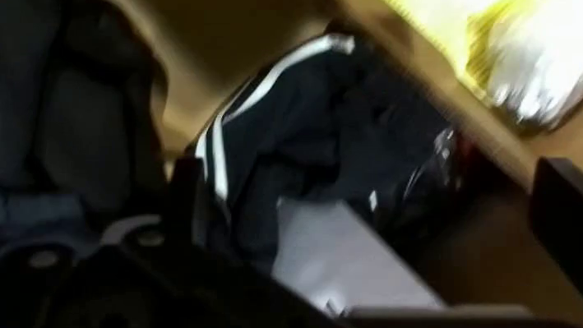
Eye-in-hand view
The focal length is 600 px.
Q1. Estimate the camera's range to point x=580, y=103.
[1] 93.5 centimetres [2] 46.1 centimetres
A1. 2

Q2. Depth order question: does point x=368, y=104 come after point x=535, y=274 going away from the camera?
[1] Yes [2] No
A2. 1

Q3. What's the range from the camera to point x=501, y=106?
[1] 48.7 centimetres [2] 25.1 centimetres
A3. 1

